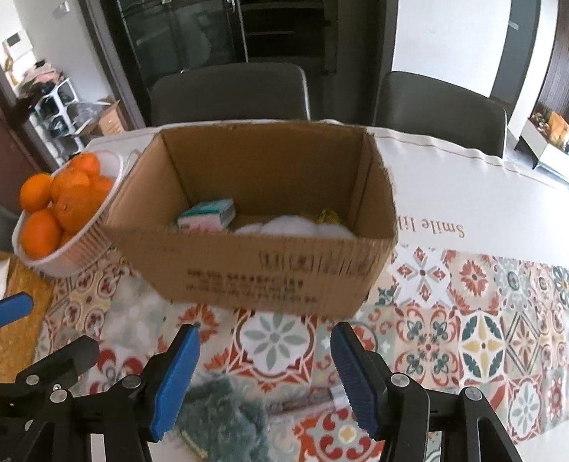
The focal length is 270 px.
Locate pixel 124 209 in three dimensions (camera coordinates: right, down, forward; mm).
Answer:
(-147, -24, 215)

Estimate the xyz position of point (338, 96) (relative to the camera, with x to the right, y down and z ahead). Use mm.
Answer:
(343, -833, 1479)

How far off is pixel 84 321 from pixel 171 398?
1.090 ft

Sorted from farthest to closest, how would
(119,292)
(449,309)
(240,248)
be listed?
(119,292), (449,309), (240,248)

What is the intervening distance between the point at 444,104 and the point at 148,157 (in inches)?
24.54

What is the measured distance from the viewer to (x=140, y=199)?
243 millimetres

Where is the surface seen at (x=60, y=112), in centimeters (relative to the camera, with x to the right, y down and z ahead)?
(-135.7, -80.3, 110.2)

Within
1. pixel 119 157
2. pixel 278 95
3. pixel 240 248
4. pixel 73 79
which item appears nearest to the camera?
pixel 240 248

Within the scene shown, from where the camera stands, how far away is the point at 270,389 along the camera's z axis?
0.801 ft

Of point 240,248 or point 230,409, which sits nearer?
point 240,248

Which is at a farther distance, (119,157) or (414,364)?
(119,157)

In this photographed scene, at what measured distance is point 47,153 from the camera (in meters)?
1.29

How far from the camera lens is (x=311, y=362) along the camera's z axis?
26.1 cm

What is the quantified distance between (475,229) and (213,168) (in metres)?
0.41

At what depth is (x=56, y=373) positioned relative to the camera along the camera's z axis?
0.07 metres

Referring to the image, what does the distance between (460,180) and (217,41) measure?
1342mm

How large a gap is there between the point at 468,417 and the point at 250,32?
338.3 cm

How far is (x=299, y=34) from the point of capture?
240.1 cm

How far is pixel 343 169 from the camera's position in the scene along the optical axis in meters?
0.29

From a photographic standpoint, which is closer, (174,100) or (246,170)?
(246,170)

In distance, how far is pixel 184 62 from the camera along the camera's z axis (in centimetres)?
123.6

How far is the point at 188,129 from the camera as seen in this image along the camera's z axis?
0.27m

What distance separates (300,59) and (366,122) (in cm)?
153.6
